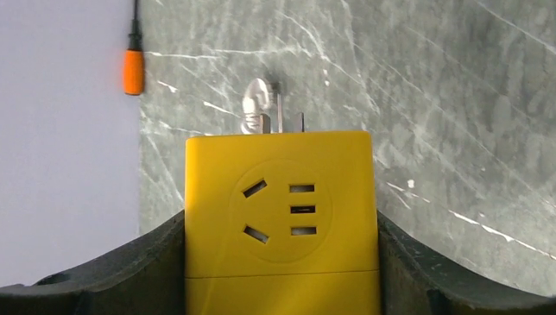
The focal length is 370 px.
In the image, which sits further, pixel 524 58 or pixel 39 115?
pixel 39 115

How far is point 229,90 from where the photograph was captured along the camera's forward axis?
45.1 cm

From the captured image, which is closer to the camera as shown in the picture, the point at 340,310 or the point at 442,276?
the point at 442,276

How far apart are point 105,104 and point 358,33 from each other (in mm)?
406

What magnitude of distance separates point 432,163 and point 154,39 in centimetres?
42.1

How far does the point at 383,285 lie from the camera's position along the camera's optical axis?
10.7 centimetres

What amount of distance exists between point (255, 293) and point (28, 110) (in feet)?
1.664

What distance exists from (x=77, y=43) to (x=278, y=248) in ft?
1.680

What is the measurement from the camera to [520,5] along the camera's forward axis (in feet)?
0.778

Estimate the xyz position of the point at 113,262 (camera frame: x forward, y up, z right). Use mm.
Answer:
(88, -24, -38)

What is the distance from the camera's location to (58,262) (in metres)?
0.599

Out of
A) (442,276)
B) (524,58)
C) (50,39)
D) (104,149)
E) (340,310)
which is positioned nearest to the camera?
(442,276)

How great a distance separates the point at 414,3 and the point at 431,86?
0.066m

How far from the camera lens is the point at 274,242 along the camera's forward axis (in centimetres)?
10.9

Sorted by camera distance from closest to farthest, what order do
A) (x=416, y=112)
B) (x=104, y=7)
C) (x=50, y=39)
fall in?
(x=416, y=112) < (x=50, y=39) < (x=104, y=7)

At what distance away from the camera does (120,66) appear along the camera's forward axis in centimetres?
56.6

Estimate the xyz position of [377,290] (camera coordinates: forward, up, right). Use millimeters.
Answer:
(109, -40, 30)

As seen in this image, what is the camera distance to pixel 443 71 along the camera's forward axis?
27.8cm

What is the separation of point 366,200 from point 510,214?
213 mm

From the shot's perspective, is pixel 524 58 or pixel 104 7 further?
pixel 104 7

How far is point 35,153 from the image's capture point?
519 millimetres

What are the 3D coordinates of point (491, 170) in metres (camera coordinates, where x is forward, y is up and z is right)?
(0.267, -0.010, 0.160)

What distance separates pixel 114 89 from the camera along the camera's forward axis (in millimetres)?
570
